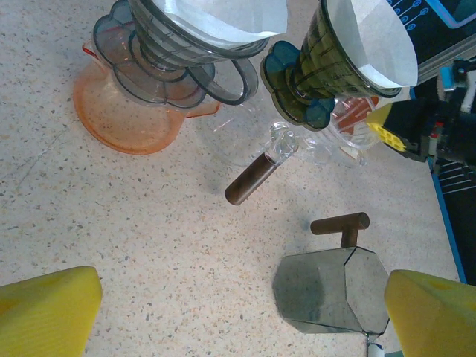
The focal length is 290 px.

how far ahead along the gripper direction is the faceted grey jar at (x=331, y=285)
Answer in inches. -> 5.3 inches
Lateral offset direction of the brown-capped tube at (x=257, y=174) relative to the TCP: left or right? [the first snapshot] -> right
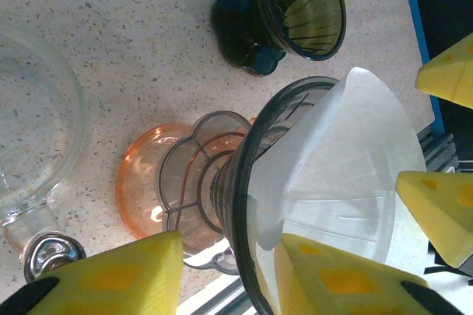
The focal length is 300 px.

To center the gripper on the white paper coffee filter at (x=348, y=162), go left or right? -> right
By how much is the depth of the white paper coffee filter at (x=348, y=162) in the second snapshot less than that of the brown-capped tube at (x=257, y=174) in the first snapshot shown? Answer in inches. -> 5.6 inches
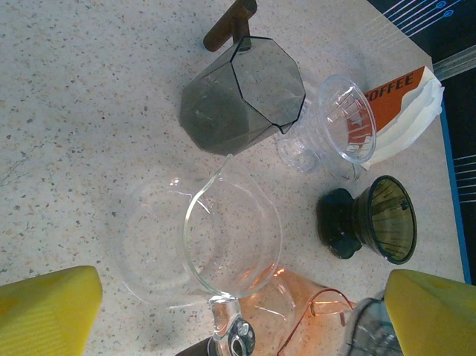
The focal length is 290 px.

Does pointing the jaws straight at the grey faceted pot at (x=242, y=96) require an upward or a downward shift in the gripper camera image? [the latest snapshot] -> up
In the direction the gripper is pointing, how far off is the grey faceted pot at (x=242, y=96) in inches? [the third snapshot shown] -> 6.5 inches
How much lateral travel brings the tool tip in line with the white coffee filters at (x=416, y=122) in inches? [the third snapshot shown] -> right 9.9 inches
